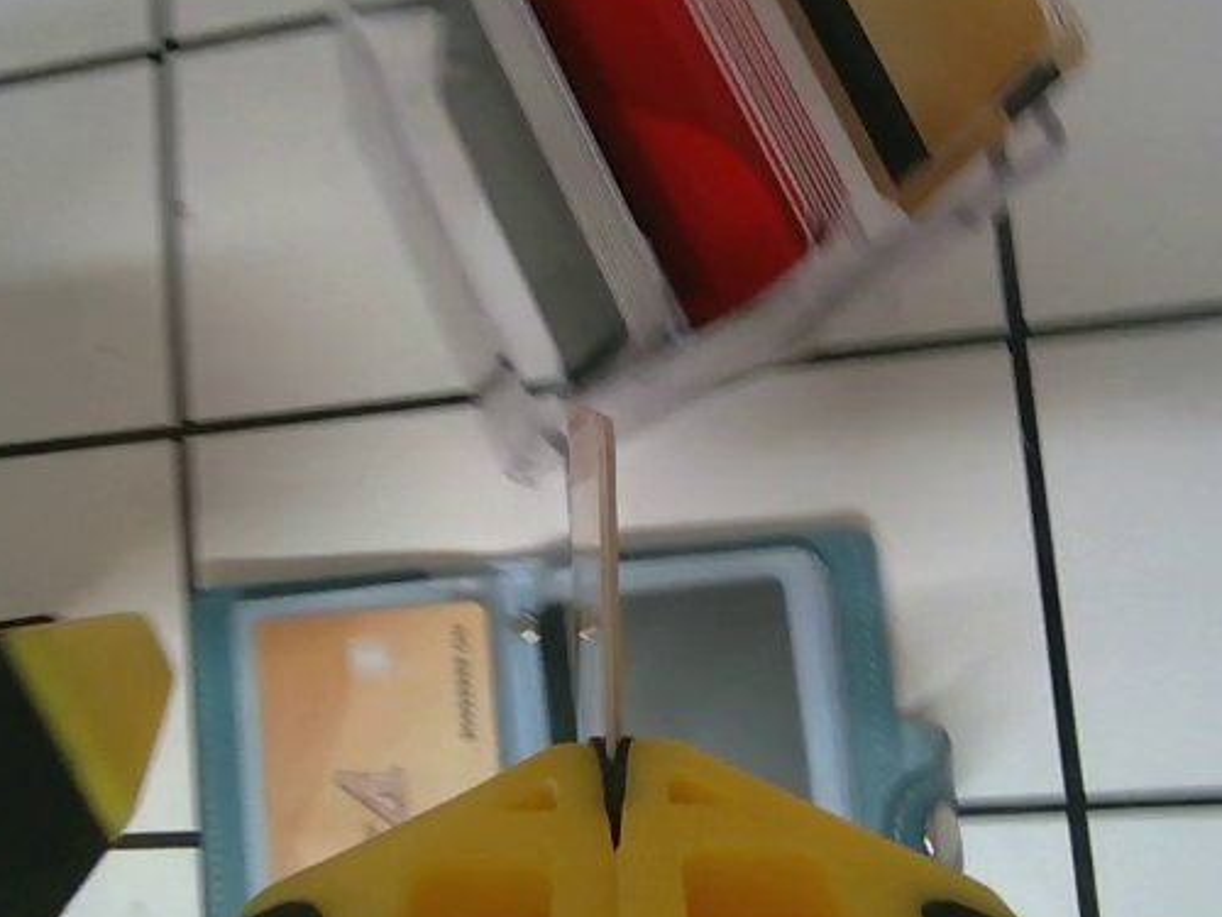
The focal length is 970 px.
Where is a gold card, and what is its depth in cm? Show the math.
Pixel: (377, 698)
Edges: (265, 748), (494, 731)
Span in pixels = √((494 − 265)² + (748 − 731)²) = 230 px
Physical span ≈ 5.3 cm
Distance from the camera = focal length × physical span / span in pixels = 970 × 5.3 / 230 = 22.4 cm
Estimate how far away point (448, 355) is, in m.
0.231
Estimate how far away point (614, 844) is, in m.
0.071
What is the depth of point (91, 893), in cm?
23.8
